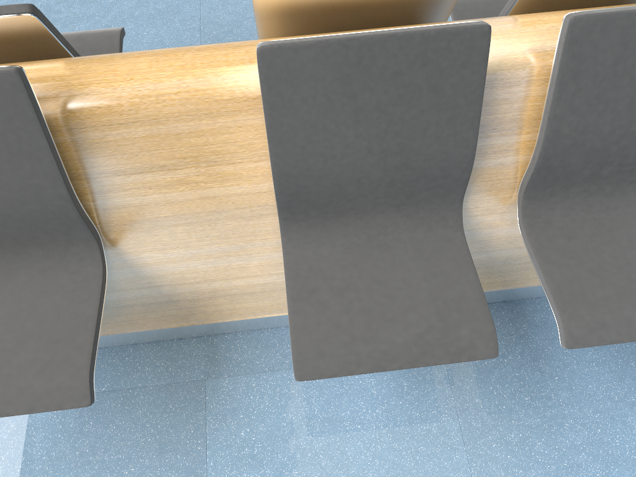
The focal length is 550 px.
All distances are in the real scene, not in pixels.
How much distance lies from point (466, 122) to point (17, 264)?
1187 mm

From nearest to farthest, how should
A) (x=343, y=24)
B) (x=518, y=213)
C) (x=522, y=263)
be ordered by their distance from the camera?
(x=343, y=24), (x=518, y=213), (x=522, y=263)

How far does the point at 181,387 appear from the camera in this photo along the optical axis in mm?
1676

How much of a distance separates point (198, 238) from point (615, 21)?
3.63 feet

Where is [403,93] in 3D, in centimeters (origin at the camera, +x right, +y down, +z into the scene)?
(19, -32, 121)

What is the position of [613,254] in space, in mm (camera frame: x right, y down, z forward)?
(767, 43, 1428)

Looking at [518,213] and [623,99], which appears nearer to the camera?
[623,99]

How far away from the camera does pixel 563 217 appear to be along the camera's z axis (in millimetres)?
1495

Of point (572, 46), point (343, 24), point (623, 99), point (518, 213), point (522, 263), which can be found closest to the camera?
point (572, 46)

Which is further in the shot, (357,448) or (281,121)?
(357,448)

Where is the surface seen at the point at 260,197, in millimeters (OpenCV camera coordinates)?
(-149, -107, 1430)

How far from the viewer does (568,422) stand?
5.26 feet

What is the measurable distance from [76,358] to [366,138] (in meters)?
0.86

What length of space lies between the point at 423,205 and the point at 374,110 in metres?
0.34

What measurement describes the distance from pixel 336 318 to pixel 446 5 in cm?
82

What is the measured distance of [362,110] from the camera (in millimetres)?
1223

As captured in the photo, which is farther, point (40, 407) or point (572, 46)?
point (40, 407)

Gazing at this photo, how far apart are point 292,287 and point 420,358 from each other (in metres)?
0.36

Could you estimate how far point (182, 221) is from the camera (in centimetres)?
146

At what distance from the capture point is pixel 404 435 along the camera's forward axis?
5.24 ft

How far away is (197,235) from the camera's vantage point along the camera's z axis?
149 cm

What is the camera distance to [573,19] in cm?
115

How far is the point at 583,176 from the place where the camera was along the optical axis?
56.5 inches
